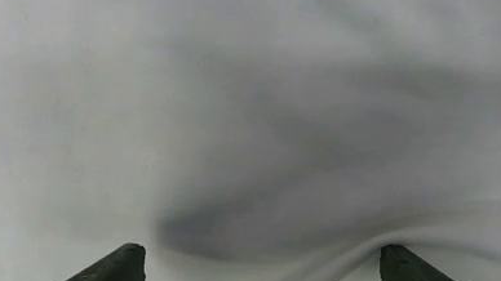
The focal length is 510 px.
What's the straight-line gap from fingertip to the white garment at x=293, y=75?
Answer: Distance is 0.05 metres.
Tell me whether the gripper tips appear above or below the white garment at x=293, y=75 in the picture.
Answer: In the picture, the gripper tips are below the white garment at x=293, y=75.
